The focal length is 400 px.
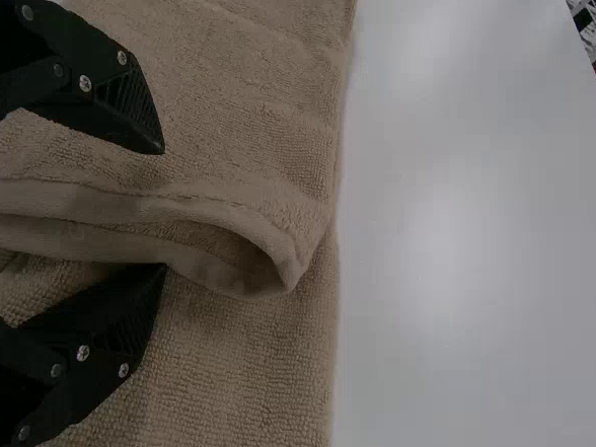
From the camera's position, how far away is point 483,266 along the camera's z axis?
27.8 cm

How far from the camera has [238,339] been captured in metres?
0.187

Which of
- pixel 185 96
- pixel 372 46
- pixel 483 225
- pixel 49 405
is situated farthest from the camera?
pixel 372 46

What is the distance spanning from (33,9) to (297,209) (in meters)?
0.150

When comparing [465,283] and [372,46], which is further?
[372,46]

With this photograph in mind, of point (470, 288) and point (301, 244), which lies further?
point (470, 288)

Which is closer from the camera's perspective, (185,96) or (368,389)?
(368,389)

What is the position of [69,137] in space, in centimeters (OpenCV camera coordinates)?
(-10.7, -4.0, 18.7)

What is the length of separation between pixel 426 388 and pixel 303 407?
0.073 m

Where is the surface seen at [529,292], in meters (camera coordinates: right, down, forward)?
(0.166, 0.050, 0.281)

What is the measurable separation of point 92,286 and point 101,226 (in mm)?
27

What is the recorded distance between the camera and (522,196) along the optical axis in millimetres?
333

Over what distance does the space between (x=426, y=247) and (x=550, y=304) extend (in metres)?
0.107

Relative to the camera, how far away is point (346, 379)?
0.205 metres

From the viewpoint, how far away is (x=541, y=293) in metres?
0.285

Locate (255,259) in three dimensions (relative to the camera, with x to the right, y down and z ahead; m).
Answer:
(-0.022, 0.019, 0.212)

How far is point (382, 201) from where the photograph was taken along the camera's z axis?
0.896ft

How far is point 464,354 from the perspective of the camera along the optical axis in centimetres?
23.8

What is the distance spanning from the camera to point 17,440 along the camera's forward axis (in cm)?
10.5

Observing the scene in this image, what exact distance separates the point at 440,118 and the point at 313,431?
274 millimetres

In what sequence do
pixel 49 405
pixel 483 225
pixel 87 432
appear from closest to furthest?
pixel 49 405, pixel 87 432, pixel 483 225

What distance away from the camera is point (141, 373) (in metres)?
0.163

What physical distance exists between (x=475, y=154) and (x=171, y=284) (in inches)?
10.85
